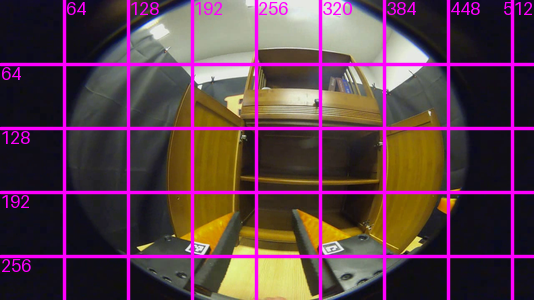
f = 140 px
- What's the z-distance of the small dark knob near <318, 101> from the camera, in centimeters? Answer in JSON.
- {"value_cm": 42.7}
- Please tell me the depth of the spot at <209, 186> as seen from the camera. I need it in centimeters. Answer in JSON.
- {"value_cm": 31.2}
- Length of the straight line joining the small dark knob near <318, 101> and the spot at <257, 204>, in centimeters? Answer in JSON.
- {"value_cm": 74.9}
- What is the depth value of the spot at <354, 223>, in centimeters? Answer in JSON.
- {"value_cm": 48.7}
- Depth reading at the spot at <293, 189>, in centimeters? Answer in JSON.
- {"value_cm": 78.4}
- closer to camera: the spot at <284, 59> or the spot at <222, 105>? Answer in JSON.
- {"value": "spot at <222, 105>"}
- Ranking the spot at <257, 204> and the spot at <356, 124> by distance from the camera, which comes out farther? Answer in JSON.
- {"value": "spot at <257, 204>"}
